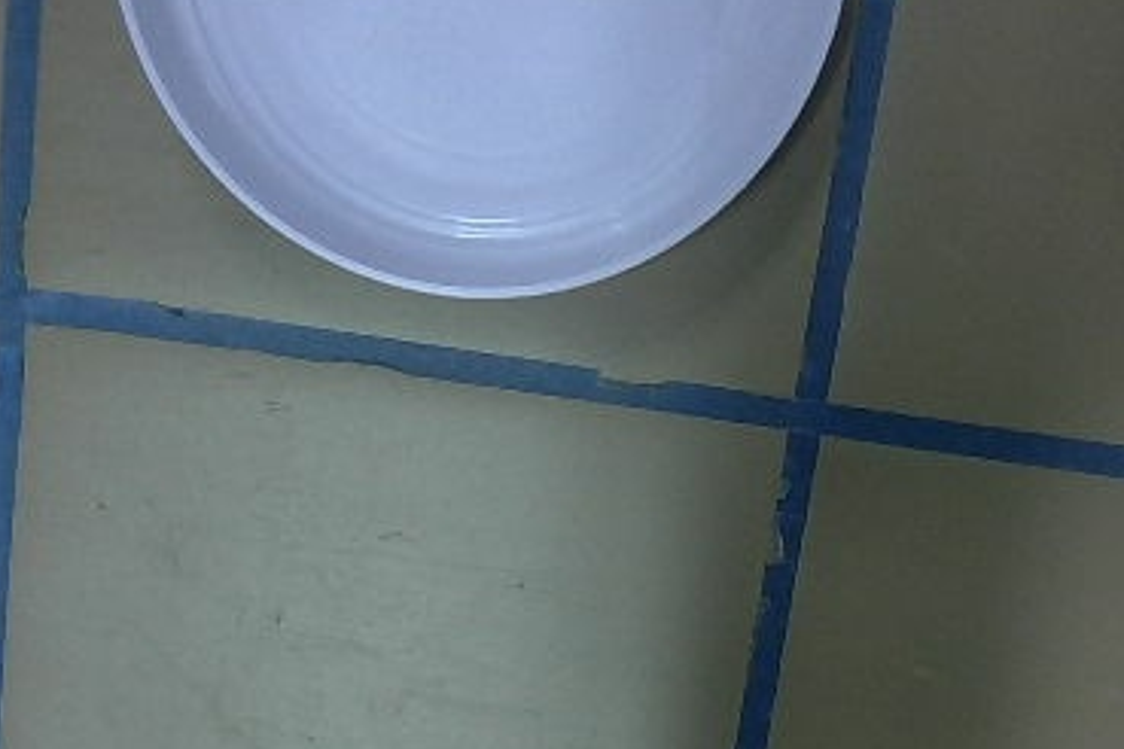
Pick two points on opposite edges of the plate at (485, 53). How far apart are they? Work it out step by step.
Actual span ≈ 18.7 cm
Edges: (141, 54), (823, 54)
Span in pixels = 823 - 141 = 682 px
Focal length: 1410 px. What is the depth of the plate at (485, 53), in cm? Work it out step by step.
Distance from the camera = focal length × actual span / span in pixels = 1410 × 18.7 / 682 = 38.7 cm
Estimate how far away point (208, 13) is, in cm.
39.6
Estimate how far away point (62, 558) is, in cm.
43.9
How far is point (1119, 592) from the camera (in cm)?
43.8
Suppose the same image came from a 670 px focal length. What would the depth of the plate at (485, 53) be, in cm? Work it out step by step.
Distance from the camera = focal length × actual span / span in pixels = 670 × 18.7 / 682 = 18.4 cm
